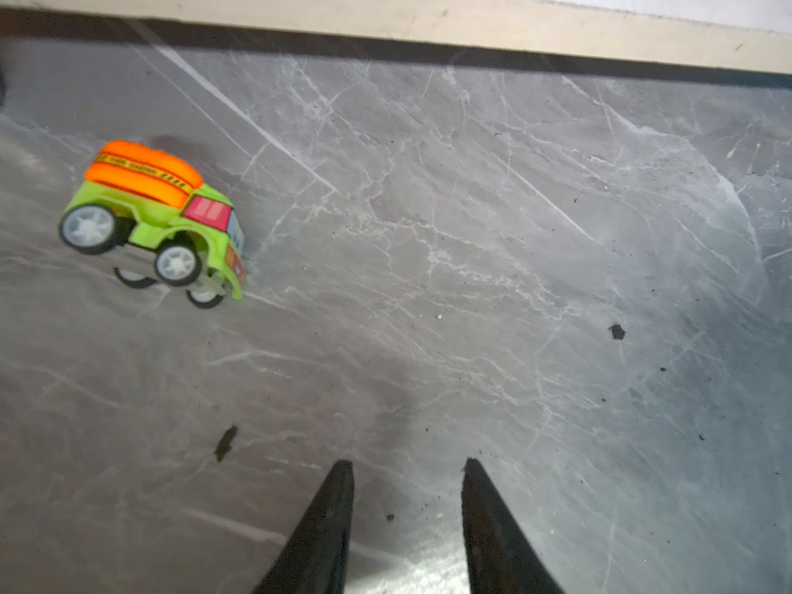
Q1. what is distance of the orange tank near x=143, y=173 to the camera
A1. 4 inches

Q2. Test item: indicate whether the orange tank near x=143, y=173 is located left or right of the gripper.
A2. Left

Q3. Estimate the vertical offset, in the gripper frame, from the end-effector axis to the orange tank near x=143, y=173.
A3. Up: 3 inches

